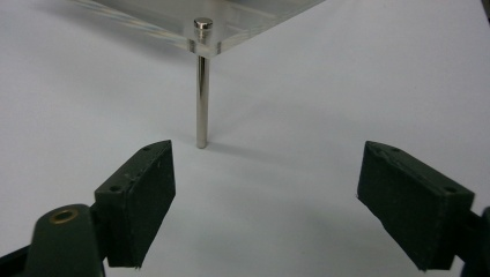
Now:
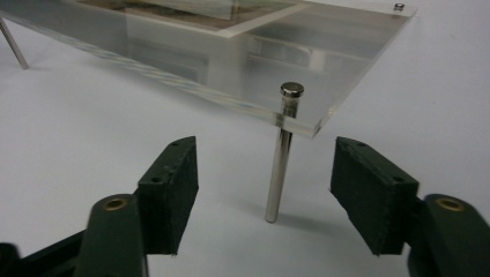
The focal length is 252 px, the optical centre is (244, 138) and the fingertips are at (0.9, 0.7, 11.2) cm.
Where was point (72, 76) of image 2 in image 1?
[25, 21]
